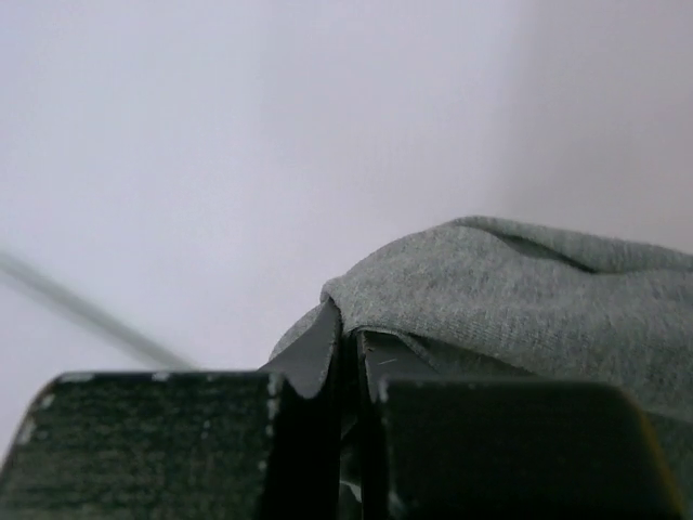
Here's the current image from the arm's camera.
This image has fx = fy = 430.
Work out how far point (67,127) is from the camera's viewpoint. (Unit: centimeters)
Approximately 44.9 cm
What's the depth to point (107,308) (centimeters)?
Approximately 66.1 cm
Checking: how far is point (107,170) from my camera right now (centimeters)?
Approximately 47.4 cm
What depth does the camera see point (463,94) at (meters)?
Approximately 0.318 m
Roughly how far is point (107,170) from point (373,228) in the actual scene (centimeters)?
Approximately 31.7 cm
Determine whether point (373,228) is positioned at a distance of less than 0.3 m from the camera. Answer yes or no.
No
